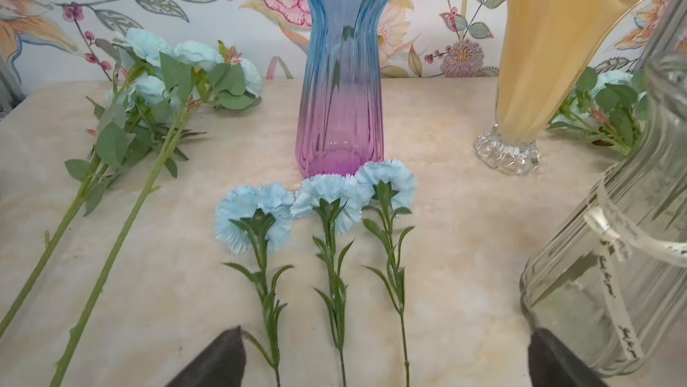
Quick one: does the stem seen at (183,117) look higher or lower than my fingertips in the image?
Higher
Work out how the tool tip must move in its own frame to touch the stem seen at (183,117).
Left 0.237 metres; down 0.042 metres; forward 0.304 metres
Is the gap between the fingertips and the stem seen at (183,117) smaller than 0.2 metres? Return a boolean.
False
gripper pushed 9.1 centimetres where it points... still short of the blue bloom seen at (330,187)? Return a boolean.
True
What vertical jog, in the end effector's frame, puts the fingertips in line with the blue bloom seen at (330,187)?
Down 0.074 metres
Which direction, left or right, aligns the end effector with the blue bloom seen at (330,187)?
Left
